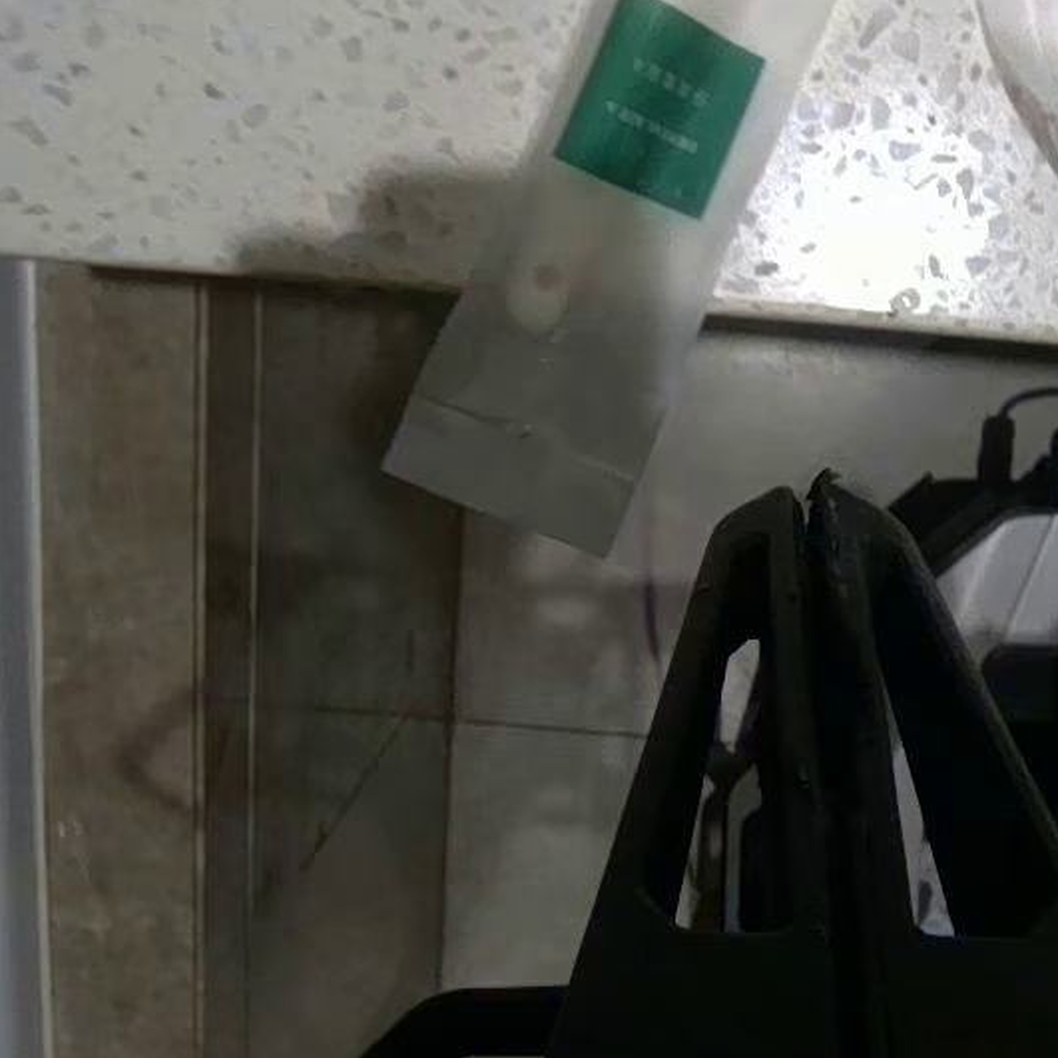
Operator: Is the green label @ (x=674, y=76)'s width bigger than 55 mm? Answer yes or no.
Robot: No.
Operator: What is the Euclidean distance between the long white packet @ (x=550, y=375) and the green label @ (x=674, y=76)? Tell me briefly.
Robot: It comes to 52 mm.
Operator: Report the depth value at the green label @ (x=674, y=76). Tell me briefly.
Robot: Its depth is about 206 mm.
